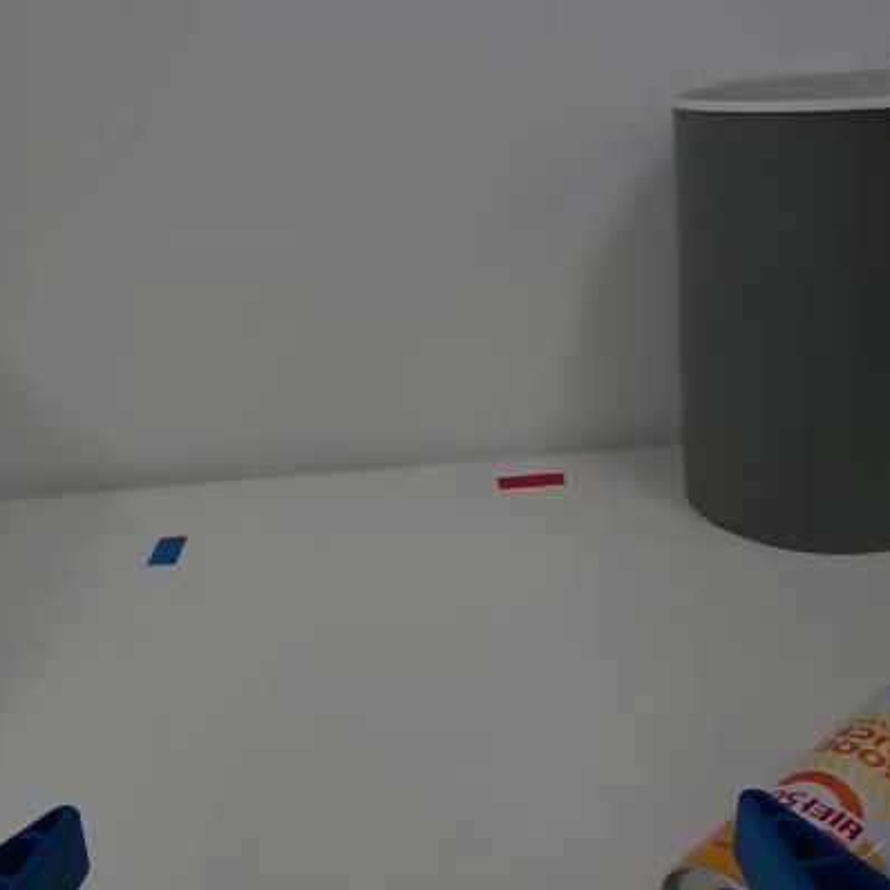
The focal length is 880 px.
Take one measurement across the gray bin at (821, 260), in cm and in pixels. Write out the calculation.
Physical size ≈ 28.0 cm
Edge pixels: (815, 77), (815, 548)
Size in pixels = 548 − 77 = 471 px
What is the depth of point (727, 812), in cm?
33.5
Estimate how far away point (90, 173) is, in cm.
55.1
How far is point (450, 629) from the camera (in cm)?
46.1
